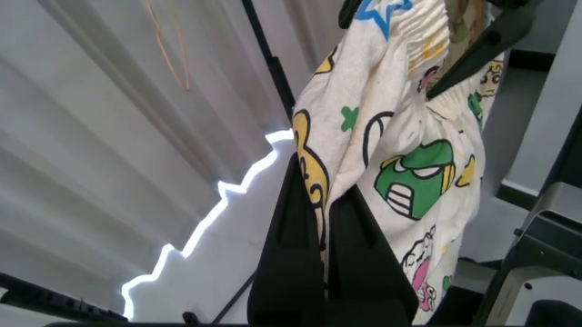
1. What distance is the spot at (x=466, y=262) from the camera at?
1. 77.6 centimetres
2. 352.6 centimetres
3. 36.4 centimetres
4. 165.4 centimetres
1
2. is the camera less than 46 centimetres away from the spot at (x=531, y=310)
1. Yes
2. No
1
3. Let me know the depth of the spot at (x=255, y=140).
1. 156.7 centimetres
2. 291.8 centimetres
1
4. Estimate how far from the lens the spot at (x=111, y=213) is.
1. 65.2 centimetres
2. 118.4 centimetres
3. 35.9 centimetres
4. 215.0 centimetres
2
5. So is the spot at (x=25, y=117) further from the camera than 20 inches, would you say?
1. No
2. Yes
2
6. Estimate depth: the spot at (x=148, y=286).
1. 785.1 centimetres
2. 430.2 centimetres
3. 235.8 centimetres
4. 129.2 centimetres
4
